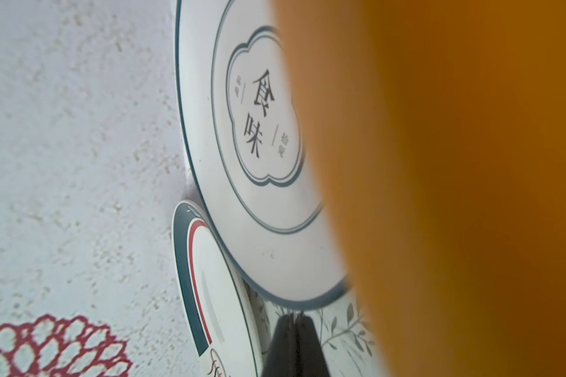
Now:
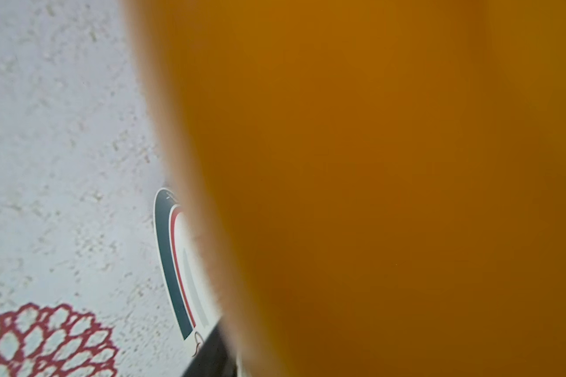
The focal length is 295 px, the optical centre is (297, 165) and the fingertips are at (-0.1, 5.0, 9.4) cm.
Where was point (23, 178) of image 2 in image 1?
[45, 188]
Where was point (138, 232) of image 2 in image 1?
[155, 243]
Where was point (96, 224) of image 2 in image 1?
[115, 235]
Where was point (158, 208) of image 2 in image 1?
[177, 220]
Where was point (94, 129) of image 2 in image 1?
[116, 139]
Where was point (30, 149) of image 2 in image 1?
[53, 158]
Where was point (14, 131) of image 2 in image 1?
[38, 140]
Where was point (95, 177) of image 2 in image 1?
[115, 187]
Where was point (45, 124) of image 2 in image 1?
[69, 134]
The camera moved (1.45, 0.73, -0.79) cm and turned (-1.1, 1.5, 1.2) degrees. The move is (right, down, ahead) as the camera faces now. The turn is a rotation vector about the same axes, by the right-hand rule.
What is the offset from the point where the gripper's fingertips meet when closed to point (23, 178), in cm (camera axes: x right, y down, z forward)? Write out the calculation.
In image 1: (45, 188)
Lens distortion: small
With the camera's turn undone = (45, 188) rotated by (1.1, -1.5, -1.2) degrees = (32, 188)
Disparity in y = 188 - 178 = 10 px
Pixels from centre = 188 - 165 = 23 px
Depth = (focal length * move down - pixels from centre * move ahead) / disparity = (295 * 0.73 - 23 * (-0.79)) / 10 = (215.35 - (-18.17)) / 10 = 233.52 / 10 = 23.4 cm
Right of the camera = (x - centre x) * depth / focal length = (23 - 297) * 23.4 / 295 = -21.7 cm
Down from the camera = (y - centre y) * depth / focal length = (178 - 165) * 23.4 / 295 = 1.0 cm
From the fingertips = (right, down, depth) - fingertips = (-21.7, 1.0, 23.4) - (-0.1, 5.0, 9.4) = (-21.6, -4.0, 14.0) cm
Would the fingertips close on that exact spot? no
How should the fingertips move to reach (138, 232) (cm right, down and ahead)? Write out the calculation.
In image 1: (155, 243)
Lens distortion: small
With the camera's turn undone = (155, 243) rotated by (1.1, -1.5, -1.2) degrees = (148, 241)
Disparity in x = 148 - 138 = 10 px
Pixels from centre = 148 - 297 = -149 px
Depth = (focal length * move right - pixels from centre * move ahead) / disparity = (295 * 1.45 - (-149) * (-0.79)) / 10 = (427.75 - 117.71) / 10 = 310.04 / 10 = 31.0 cm
Right of the camera: about -16.7 cm
Down from the camera: about 6.6 cm
From the fingertips = (right, down, depth) - fingertips = (-16.7, 6.6, 31.0) - (-0.1, 5.0, 9.4) = (-16.6, 1.6, 21.6) cm
Would the fingertips close on that exact spot? no
